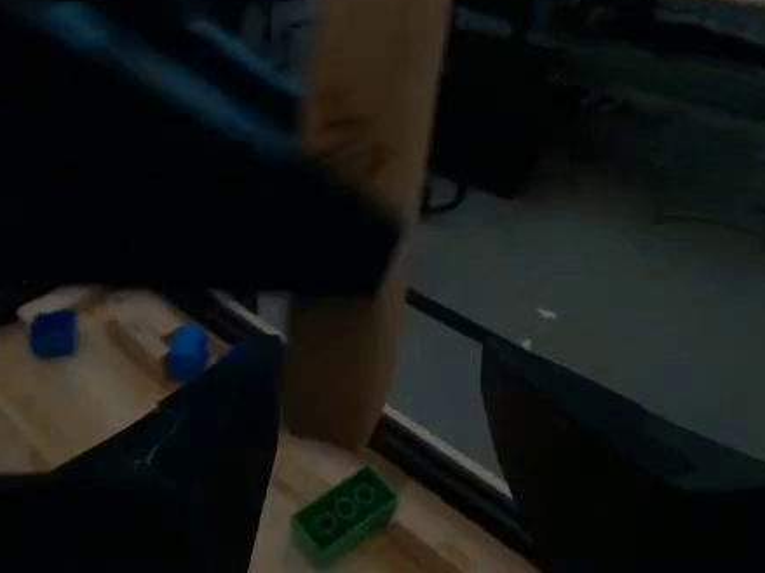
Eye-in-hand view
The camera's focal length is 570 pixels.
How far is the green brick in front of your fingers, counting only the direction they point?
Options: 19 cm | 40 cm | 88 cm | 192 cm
19 cm

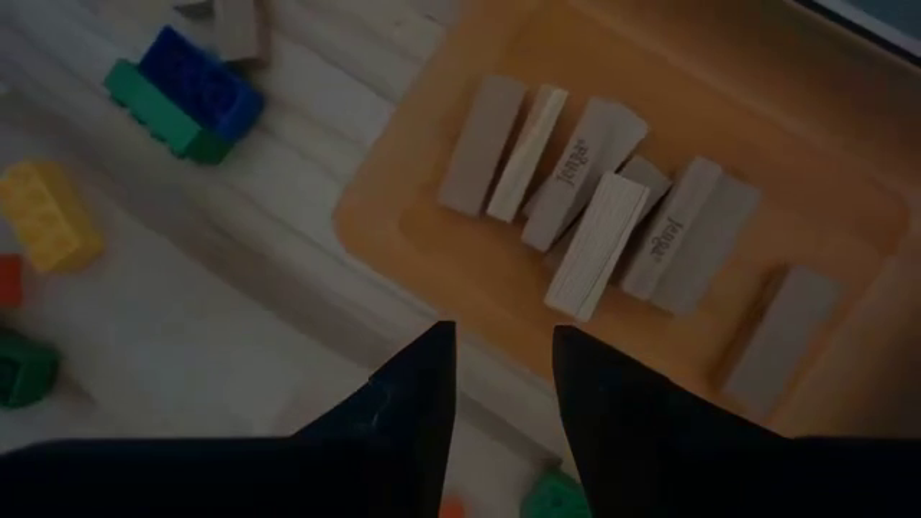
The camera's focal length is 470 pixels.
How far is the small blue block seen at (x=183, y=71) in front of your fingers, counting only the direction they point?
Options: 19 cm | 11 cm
19 cm

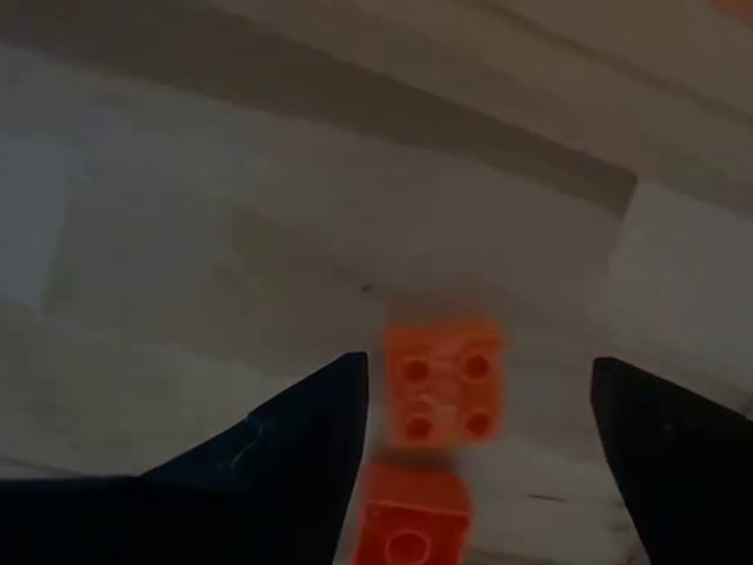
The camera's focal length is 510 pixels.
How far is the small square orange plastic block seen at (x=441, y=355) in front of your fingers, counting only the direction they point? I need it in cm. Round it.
3 cm.

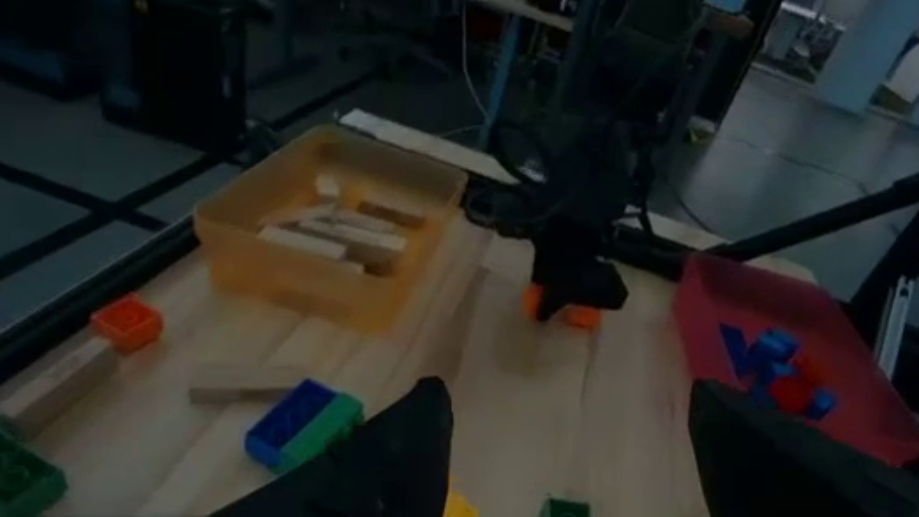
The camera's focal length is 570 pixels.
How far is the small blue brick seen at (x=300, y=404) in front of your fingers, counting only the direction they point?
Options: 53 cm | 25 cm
25 cm

